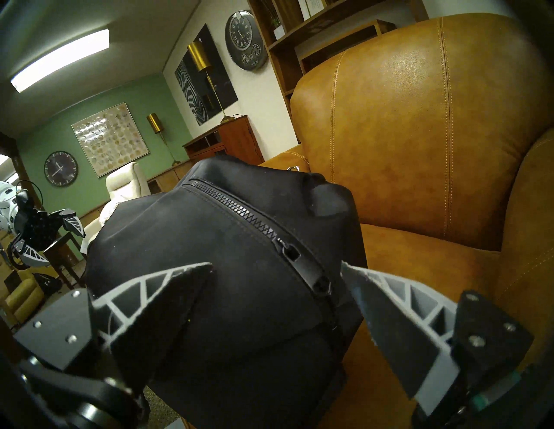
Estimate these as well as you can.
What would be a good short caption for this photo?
Gripper reaching for a black bag on an armchair
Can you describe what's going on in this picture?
A two-jawed gripper is reaching toward a black zippered bag resting on a tan leather-look armchair. Behind it is a room with a green wall, round clocks, gold lamps and wooden furniture. Part of another robotic-looking device is visible at the left edge.
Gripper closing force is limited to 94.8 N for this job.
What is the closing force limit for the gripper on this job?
The gripper's closing force is limited to 94.8 N.
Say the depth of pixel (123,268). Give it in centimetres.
about 13.6 centimeters
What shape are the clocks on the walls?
Round
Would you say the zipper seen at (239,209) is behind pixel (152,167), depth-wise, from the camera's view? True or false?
false
